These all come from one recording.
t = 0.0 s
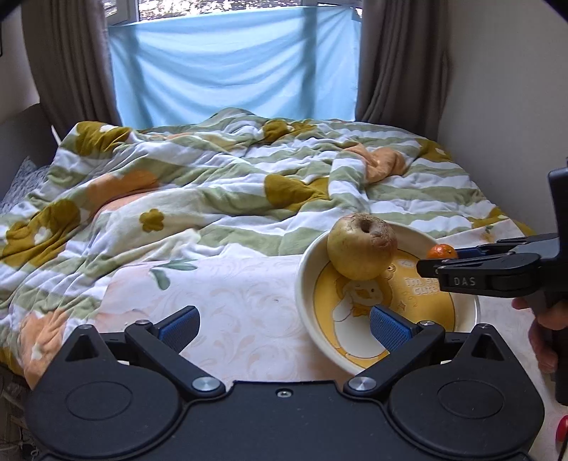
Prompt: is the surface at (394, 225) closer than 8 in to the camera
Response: No.

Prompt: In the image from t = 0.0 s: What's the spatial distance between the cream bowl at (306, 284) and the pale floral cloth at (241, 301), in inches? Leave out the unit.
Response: 2.8

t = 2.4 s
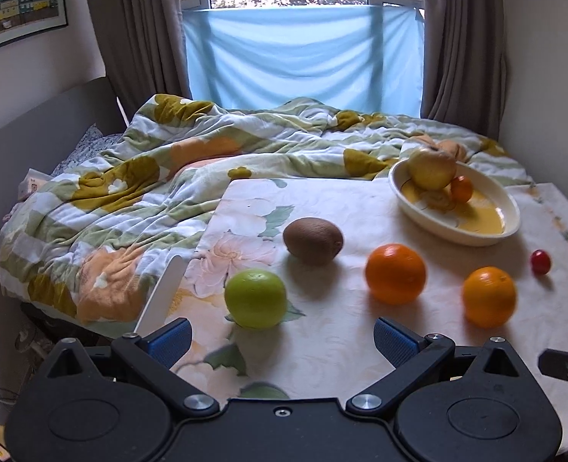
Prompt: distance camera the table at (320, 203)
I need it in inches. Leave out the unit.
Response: 14.7

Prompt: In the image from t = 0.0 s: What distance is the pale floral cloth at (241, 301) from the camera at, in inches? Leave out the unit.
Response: 10.6

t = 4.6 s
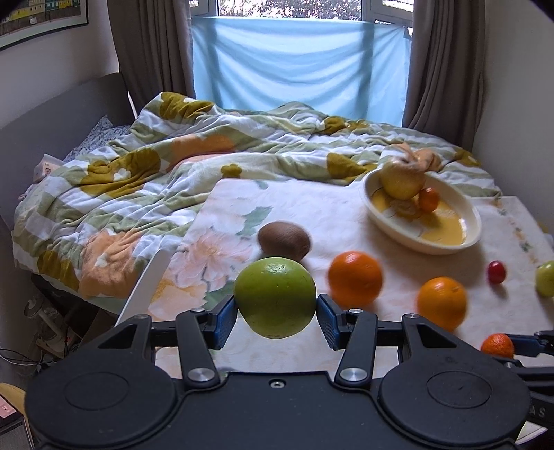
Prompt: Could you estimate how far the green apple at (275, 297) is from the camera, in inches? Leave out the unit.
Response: 5.1

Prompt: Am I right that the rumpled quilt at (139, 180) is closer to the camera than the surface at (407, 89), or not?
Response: Yes.

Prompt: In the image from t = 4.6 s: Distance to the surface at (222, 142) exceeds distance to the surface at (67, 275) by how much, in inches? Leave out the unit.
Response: 11.3

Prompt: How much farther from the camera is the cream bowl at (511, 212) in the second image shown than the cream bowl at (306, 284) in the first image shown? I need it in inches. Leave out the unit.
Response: 1.9

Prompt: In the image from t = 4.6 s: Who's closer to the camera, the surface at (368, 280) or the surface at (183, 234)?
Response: surface at (368, 280)

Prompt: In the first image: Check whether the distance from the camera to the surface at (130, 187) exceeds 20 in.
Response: Yes.

